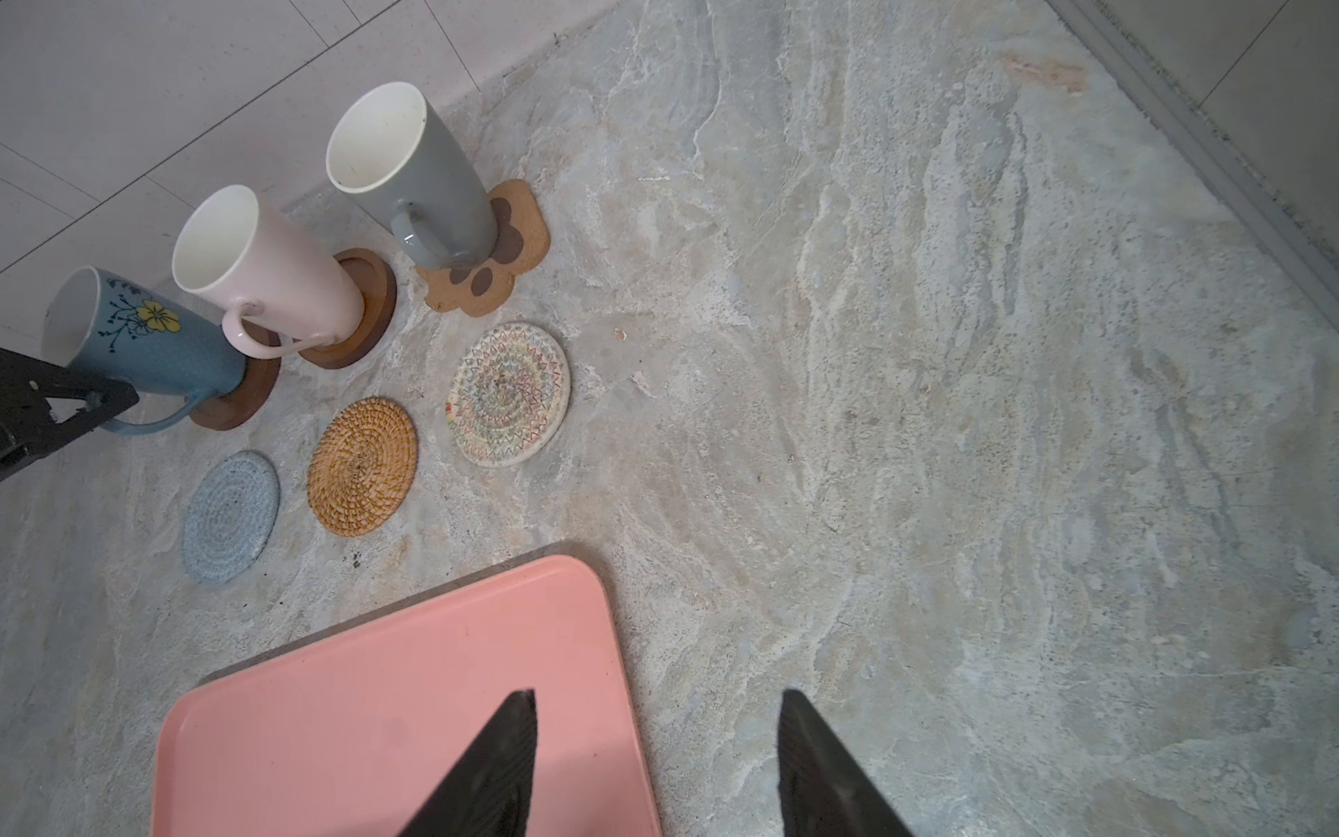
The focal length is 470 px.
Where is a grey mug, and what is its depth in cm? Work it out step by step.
Position in the image: (415, 178)
Edge pixels: (371, 216), (462, 150)
Span in pixels = sqrt((462 - 371)^2 + (216 - 150)^2) = 112 px
Physical span ≈ 7.5 cm
Depth = focal length * physical span / span in pixels = 470 * 7.5 / 112 = 31.5 cm
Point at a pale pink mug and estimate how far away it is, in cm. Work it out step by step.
Position in the image: (248, 259)
Edge pixels: (222, 323), (309, 236)
Span in pixels = sqrt((309 - 222)^2 + (323 - 236)^2) = 123 px
Physical span ≈ 8.5 cm
Depth = focal length * physical span / span in pixels = 470 * 8.5 / 123 = 32.5 cm
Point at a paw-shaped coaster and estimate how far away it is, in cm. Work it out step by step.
Position in the image: (476, 289)
Edge pixels: (436, 310), (537, 204)
Span in pixels = sqrt((537 - 436)^2 + (310 - 204)^2) = 146 px
Physical span ≈ 11.9 cm
Depth = focal length * physical span / span in pixels = 470 * 11.9 / 146 = 38.3 cm
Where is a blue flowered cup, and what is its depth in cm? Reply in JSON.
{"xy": [114, 333], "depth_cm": 35.1}
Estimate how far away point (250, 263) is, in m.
0.322
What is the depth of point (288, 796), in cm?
33.3
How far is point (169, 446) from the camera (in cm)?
47.1
